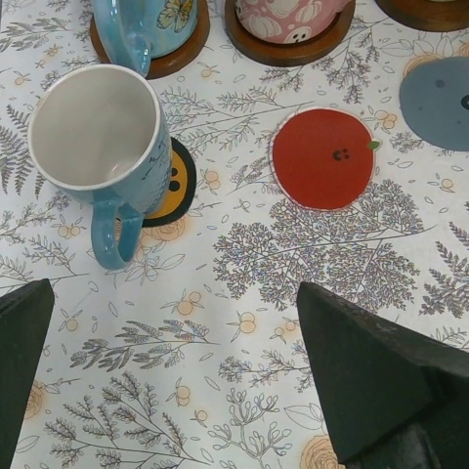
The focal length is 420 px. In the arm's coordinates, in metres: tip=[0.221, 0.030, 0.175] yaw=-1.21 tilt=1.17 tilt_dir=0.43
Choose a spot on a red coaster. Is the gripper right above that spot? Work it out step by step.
Red coaster: pixel (324, 146)
Where the gripper would land: (211, 329)
Gap right in the image ≈ 0.093 m
Gap up in the image ≈ 0.140 m
Image right, in the arm's axes = (cos(yaw), sin(yaw)) = (cos(-1.21), sin(-1.21)) = (0.353, -0.936)
Image up, in the arm's axes = (-sin(yaw), cos(yaw)) = (0.936, 0.353)
Move = gap right × image right + gap up × image up = 0.093 × (0.353, -0.936) + 0.140 × (0.936, 0.353) = (0.164, -0.038) m
Goal = tip + move = (0.221, 0.030) + (0.164, -0.038) = (0.385, -0.008) m
Distance to move = √(0.164² + (-0.038)²) = 0.168 m
Lined up (within 0.02 m)? 0.168 ≥ 0.02, so no
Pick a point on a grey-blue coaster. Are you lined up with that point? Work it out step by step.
Grey-blue coaster: pixel (462, 105)
Where the gripper would land: (211, 329)
Gap right in the image ≈ 0.198 m
Gap up in the image ≈ 0.167 m
Image right, in the arm's axes = (cos(yaw), sin(yaw)) = (cos(-1.21), sin(-1.21)) = (0.353, -0.936)
Image up, in the arm's axes = (-sin(yaw), cos(yaw)) = (0.936, 0.353)
Move = gap right × image right + gap up × image up = 0.198 × (0.353, -0.936) + 0.167 × (0.936, 0.353) = (0.226, -0.126) m
Goal = tip + move = (0.221, 0.030) + (0.226, -0.126) = (0.447, -0.096) m
Distance to move = √(0.226² + (-0.126)²) = 0.259 m
Lined up (within 0.02 m)? 0.259 ≥ 0.02, so no
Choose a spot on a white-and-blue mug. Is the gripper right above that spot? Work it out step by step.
White-and-blue mug: pixel (98, 132)
Where the gripper would land: (211, 329)
Gap right in the image ≈ -0.076 m
Gap up in the image ≈ 0.137 m
Image right, in the arm's axes = (cos(yaw), sin(yaw)) = (cos(-1.21), sin(-1.21)) = (0.353, -0.936)
Image up, in the arm's axes = (-sin(yaw), cos(yaw)) = (0.936, 0.353)
Move = gap right × image right + gap up × image up = -0.076 × (0.353, -0.936) + 0.137 × (0.936, 0.353) = (0.101, 0.119) m
Goal = tip + move = (0.221, 0.030) + (0.101, 0.119) = (0.322, 0.149) m
Distance to move = √(0.101² + 0.119²) = 0.156 m
Lined up (within 0.02 m)? 0.156 ≥ 0.02, so no
